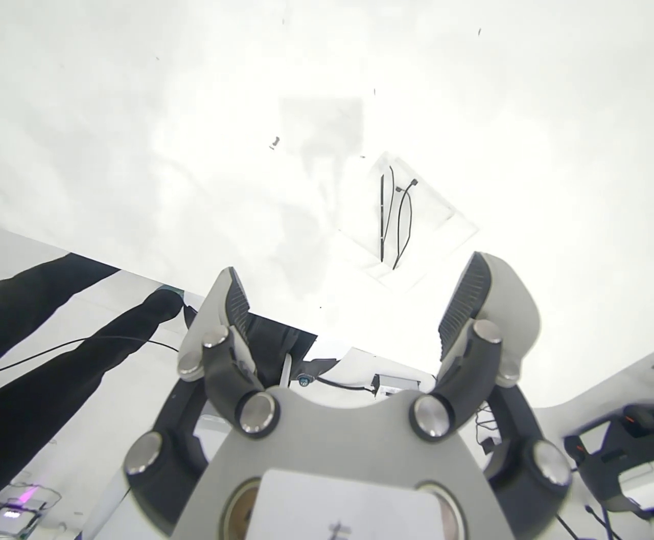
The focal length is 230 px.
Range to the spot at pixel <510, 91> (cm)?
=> 17 centimeters
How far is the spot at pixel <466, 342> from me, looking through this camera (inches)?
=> 3 inches
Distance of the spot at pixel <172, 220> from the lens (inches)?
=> 9 inches
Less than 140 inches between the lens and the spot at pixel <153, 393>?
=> yes
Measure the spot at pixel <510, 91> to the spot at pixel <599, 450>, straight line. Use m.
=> 2.44 meters
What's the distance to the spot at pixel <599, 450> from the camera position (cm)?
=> 146 centimeters
